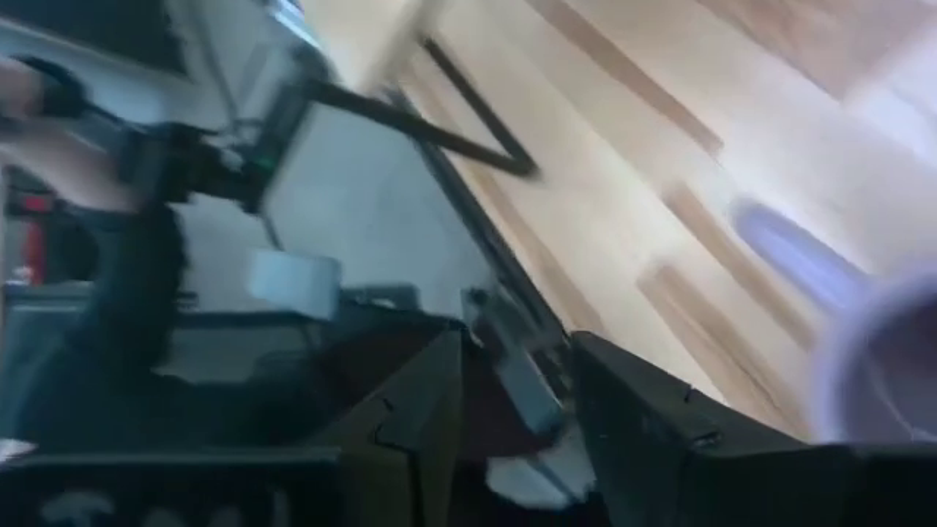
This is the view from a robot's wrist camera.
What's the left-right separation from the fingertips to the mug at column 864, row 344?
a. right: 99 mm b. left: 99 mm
a
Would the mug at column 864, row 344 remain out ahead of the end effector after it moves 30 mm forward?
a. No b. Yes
a
